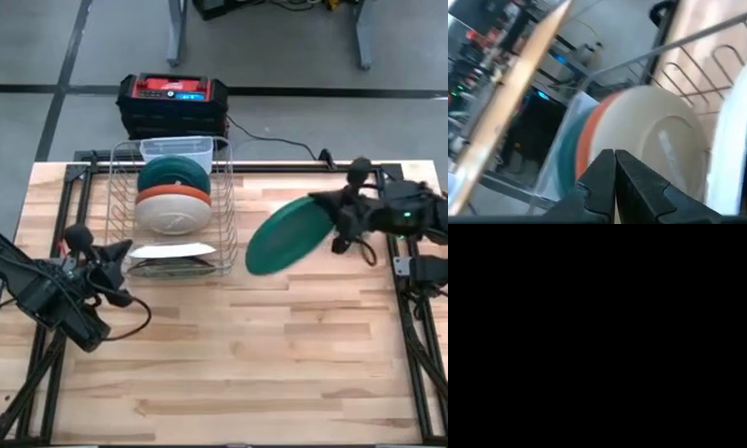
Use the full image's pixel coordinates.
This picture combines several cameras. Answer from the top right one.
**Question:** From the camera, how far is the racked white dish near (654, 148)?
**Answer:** 0.9 feet

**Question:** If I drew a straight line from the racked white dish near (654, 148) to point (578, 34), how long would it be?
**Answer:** 11.8 feet

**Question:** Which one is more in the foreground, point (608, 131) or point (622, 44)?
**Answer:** Point (608, 131)

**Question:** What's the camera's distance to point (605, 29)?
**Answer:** 11.1 feet

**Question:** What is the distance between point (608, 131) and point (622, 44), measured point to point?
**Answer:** 8.7 feet

